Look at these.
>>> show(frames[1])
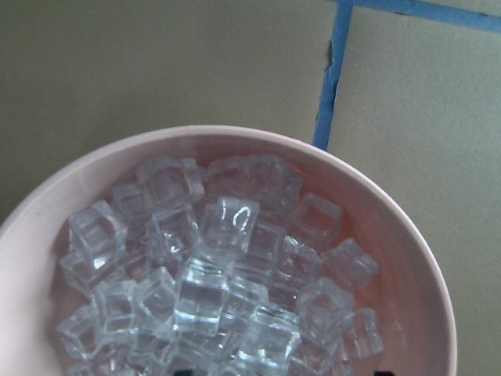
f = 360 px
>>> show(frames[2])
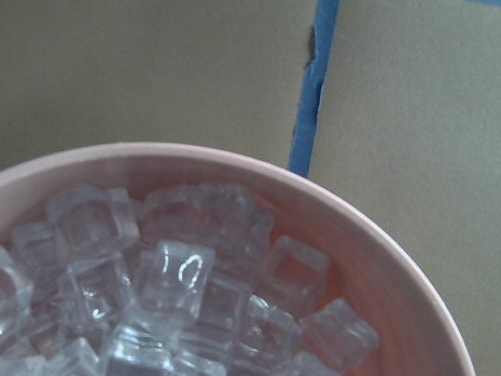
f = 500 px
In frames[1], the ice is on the right.
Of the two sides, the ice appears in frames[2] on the right.
